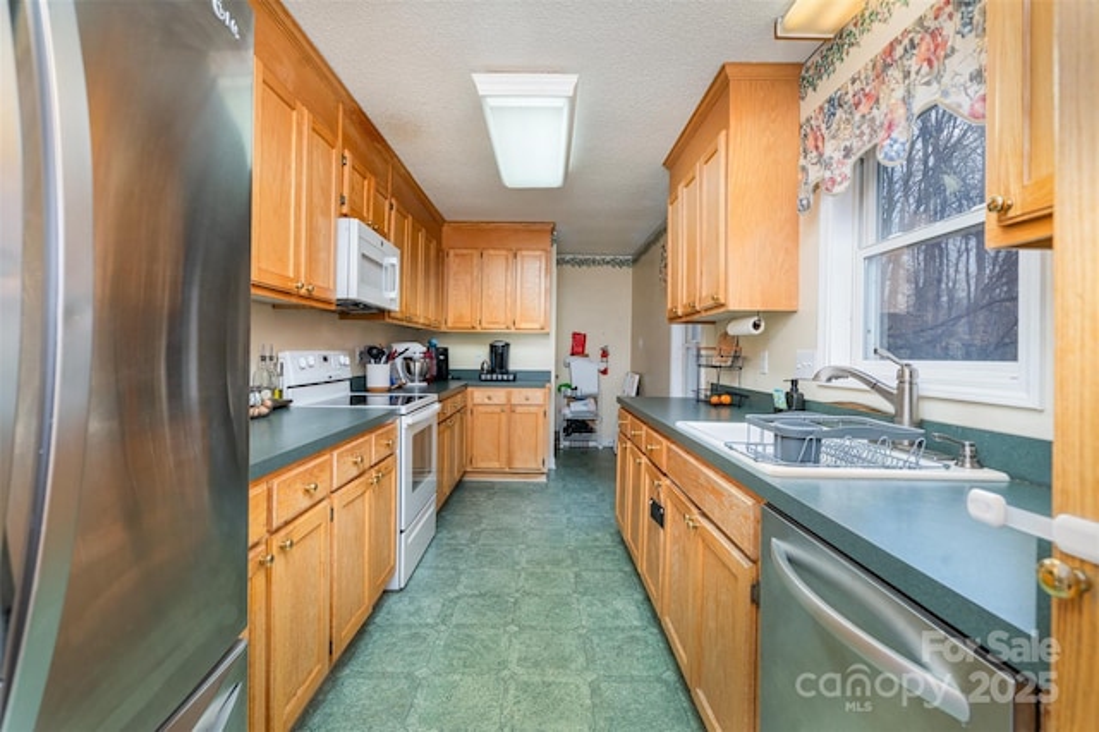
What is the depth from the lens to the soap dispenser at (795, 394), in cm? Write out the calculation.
Edge pixels: (794, 378), (797, 411)
True span across the line of sight: about 13.4 cm
Span in the image = sqrt((797 - 794)^2 + (411 - 378)^2) = 33 px
Focal length: about 450 px
Depth = focal length * true span / span in the image = 450 * 13.4 / 33 = 182.7 cm
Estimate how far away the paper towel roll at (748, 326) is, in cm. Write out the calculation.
Edge pixels: (725, 328), (765, 325)
True span across the line of sight: about 18.7 cm
Span in the image = sqrt((765 - 725)^2 + (328 - 325)^2) = 40 px
Depth = focal length * true span / span in the image = 450 * 18.7 / 40 = 210.4 cm
